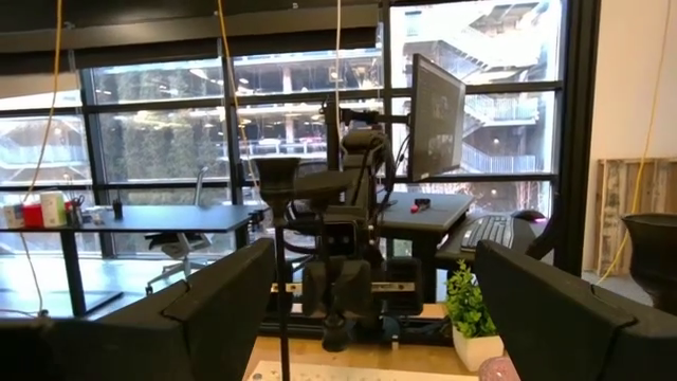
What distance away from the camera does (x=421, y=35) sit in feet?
10.417

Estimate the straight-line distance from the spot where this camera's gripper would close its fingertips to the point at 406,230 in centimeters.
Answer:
96.1

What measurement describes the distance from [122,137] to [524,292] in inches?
165.12

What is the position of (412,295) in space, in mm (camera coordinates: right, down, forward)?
(80, 117, 392)

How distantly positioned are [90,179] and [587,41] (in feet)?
14.122

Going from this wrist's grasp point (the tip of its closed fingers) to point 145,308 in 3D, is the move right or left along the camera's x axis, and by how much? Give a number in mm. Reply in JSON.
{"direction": "left", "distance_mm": 46}

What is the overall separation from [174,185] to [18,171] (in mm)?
1658

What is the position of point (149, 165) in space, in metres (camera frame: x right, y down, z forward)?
(-1.994, -0.292, 3.529)

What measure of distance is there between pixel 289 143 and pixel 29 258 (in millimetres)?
2820

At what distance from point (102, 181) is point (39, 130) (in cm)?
78.6

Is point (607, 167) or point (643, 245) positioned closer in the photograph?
point (643, 245)

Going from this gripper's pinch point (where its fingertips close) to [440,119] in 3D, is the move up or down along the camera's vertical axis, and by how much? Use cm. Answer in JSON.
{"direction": "up", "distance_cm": 28.4}

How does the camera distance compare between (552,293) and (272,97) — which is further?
(272,97)

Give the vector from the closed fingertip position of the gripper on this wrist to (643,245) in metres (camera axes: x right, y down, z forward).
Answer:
(0.115, 0.002, 0.031)

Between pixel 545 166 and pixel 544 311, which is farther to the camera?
pixel 545 166

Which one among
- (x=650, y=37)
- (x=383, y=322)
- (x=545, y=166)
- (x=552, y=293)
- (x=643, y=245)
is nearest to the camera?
(x=552, y=293)

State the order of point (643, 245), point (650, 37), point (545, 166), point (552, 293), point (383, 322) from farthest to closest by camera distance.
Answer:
point (545, 166) → point (650, 37) → point (383, 322) → point (643, 245) → point (552, 293)

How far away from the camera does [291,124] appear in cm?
336.2

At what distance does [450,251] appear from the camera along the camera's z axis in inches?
39.80

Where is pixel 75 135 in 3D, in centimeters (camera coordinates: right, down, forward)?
(-278.0, -60.3, 353.4)

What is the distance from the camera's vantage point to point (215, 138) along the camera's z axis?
3.438m

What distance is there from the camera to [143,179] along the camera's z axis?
3552 mm

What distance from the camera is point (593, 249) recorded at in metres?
3.018

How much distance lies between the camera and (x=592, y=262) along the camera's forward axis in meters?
3.026

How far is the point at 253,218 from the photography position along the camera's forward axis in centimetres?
231.1

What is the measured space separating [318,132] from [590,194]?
252.5 cm

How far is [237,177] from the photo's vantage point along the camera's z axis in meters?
3.456
